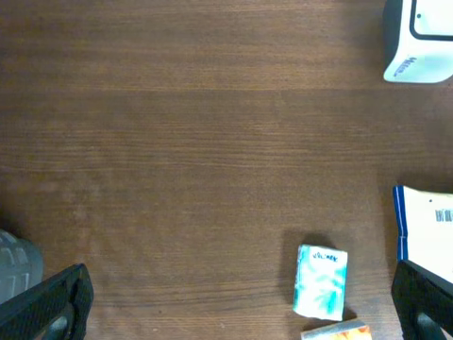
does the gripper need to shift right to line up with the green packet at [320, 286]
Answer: Yep.
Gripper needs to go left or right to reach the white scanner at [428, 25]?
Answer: right
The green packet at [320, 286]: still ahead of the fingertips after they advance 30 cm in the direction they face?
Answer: Nope.
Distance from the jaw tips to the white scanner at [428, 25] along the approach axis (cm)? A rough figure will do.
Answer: 32
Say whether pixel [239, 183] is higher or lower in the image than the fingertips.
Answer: Higher.
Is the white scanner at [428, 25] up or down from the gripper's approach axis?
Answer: up
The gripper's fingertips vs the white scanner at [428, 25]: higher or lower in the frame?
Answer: Lower.
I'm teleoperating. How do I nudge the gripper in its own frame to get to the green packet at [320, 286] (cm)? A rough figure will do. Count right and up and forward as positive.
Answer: 8, -19, 18
